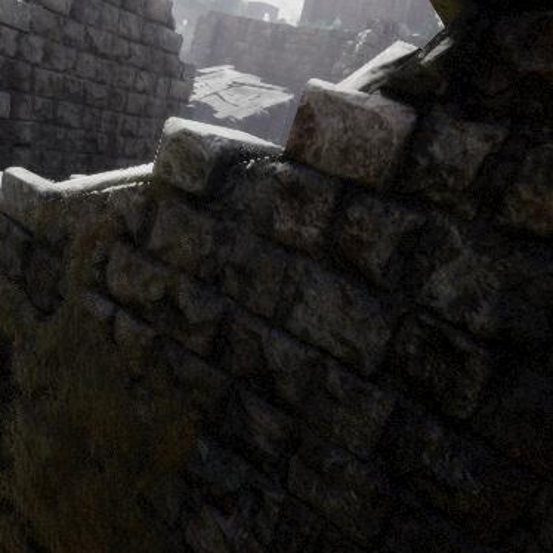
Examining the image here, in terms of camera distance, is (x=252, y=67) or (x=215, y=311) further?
(x=252, y=67)

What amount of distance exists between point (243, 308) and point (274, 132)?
18759 millimetres

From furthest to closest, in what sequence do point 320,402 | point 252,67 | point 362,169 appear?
1. point 252,67
2. point 320,402
3. point 362,169

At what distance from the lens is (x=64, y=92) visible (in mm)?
7068

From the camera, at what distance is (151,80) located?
866 cm

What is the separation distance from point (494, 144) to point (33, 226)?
303 cm

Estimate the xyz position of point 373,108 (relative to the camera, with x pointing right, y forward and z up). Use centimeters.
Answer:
(40, 211, 73)

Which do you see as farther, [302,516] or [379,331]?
[302,516]

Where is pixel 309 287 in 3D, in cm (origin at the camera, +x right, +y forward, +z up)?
(15, 243, -5)

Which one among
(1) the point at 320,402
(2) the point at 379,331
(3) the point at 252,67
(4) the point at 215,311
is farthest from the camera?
(3) the point at 252,67

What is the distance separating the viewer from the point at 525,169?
1.94 meters

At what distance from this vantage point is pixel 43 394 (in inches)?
140

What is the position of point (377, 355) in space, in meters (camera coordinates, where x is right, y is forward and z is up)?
(0.45, 2.33, -0.37)

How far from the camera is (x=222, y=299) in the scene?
2.67m

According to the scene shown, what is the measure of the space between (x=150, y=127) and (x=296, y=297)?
7.81 metres

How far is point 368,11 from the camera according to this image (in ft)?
138

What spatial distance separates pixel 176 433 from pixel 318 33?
74.5 ft

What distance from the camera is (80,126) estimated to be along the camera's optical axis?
7.61 m

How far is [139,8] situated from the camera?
7733 millimetres

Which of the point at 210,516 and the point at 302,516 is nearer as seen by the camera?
the point at 302,516

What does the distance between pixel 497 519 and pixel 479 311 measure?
2.93ft

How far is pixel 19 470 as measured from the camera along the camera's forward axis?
3.70m

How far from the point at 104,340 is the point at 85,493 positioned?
4.05ft
